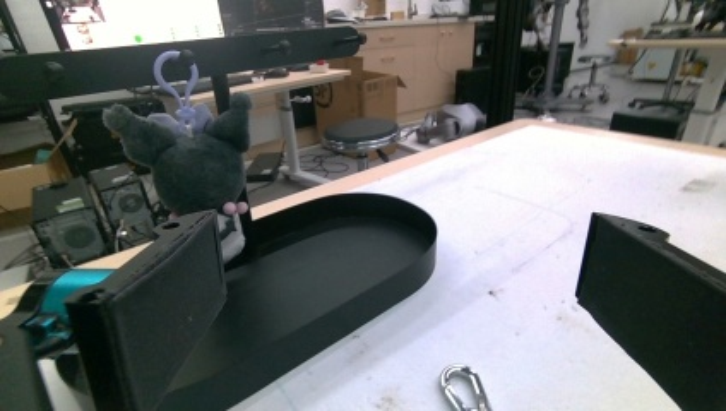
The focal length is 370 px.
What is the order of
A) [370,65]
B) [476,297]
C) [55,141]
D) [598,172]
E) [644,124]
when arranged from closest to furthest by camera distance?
[476,297]
[598,172]
[644,124]
[55,141]
[370,65]

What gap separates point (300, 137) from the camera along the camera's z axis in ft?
9.116

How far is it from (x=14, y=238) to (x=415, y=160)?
2.136 metres

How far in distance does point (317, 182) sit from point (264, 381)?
1853mm

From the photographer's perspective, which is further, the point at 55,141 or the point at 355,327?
the point at 55,141

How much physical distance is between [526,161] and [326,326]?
0.431m

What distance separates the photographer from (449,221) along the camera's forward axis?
0.403m

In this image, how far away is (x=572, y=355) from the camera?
237mm

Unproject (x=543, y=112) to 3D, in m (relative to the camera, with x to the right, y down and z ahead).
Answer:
(1.669, -0.863, 3.426)

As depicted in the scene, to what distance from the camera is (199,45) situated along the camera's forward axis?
25.4cm

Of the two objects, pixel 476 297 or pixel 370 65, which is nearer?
pixel 476 297

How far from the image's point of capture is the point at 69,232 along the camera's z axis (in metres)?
1.185

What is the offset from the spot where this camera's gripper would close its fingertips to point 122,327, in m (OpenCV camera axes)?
(-0.046, 0.011, -0.058)

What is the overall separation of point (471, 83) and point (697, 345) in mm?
3401

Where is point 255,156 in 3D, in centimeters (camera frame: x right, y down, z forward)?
(-74.7, -33.9, 258.7)

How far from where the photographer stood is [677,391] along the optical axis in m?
0.067

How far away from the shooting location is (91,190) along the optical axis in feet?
4.512

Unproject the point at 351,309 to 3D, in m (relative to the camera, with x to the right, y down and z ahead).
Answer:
(-0.008, 0.072, 0.257)

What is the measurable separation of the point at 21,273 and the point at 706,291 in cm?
169.4

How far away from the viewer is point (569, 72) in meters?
3.820

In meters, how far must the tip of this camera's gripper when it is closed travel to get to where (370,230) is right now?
0.276

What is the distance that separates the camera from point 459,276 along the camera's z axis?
12.49 inches

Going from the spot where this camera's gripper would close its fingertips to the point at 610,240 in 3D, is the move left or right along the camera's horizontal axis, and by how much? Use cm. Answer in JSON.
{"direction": "right", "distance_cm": 4.8}

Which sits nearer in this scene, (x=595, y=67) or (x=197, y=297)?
(x=197, y=297)

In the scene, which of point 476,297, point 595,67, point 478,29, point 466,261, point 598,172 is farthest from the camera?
point 595,67

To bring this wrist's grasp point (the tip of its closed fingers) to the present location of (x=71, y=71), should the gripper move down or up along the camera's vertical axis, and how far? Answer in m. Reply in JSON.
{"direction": "up", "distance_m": 0.086}

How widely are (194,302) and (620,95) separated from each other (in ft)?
15.604
